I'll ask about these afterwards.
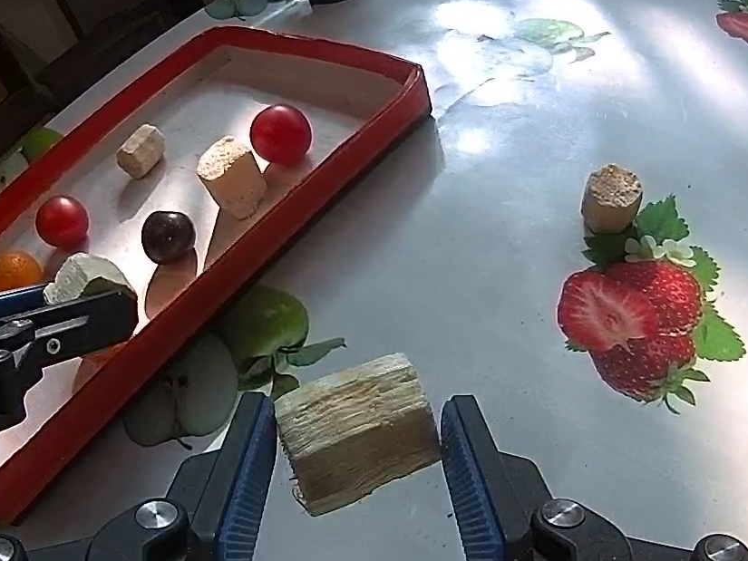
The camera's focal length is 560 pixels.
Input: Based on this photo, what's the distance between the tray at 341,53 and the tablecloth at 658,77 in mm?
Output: about 187 millimeters
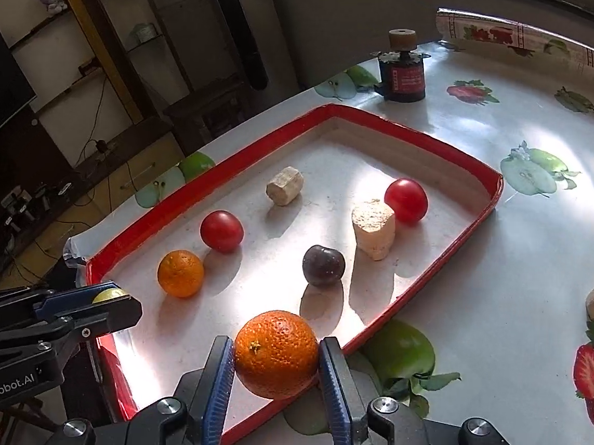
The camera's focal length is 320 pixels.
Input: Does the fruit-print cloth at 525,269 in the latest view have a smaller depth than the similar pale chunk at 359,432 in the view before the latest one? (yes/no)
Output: no
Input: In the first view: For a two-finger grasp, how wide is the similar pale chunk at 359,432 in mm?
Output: about 32 millimeters
